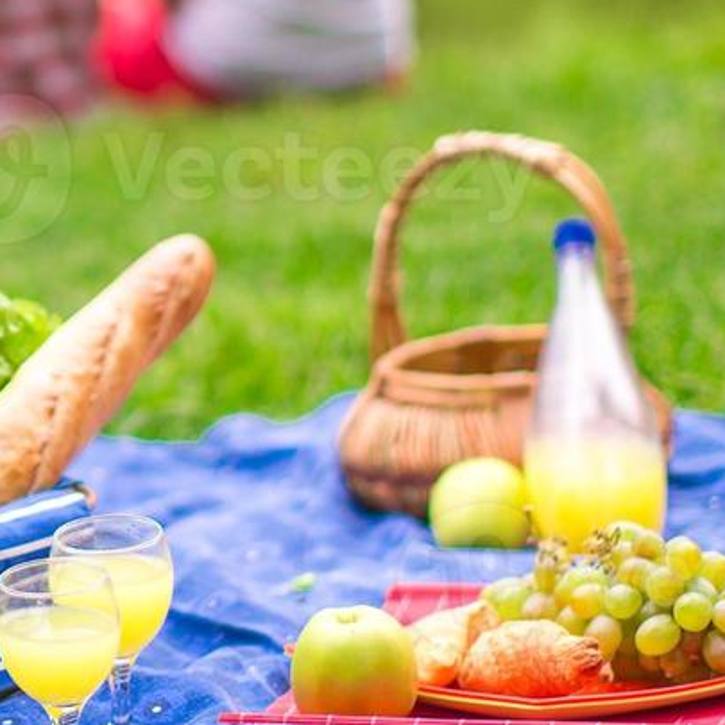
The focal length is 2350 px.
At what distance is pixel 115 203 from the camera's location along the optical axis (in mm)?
6586

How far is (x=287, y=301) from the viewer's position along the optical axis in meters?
5.54

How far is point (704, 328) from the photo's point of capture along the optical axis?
511 cm

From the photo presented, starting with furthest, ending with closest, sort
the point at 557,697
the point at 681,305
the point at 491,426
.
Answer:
1. the point at 681,305
2. the point at 491,426
3. the point at 557,697

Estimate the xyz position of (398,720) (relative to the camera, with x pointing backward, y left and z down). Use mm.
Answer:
(-3212, -46, 481)

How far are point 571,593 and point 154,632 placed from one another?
588 millimetres

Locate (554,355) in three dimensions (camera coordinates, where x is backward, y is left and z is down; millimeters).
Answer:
(-3806, -305, -13)

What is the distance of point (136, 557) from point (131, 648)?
145 mm

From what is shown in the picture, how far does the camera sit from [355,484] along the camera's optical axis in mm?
4155

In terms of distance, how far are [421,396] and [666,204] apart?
2.22m

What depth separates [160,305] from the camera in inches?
142

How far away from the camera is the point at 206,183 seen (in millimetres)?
6761

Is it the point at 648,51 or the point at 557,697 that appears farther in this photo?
the point at 648,51

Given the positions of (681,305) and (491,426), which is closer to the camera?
(491,426)

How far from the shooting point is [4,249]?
20.0ft

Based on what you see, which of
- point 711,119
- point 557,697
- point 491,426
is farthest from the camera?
point 711,119

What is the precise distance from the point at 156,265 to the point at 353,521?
74 centimetres

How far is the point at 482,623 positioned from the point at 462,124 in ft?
12.9

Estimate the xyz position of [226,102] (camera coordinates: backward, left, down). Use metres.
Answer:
(-7.80, 0.45, -0.86)

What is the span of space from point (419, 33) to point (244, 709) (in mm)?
7735

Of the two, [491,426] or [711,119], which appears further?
[711,119]

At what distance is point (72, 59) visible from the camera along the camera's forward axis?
7540 millimetres

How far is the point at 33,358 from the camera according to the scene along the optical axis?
345 cm
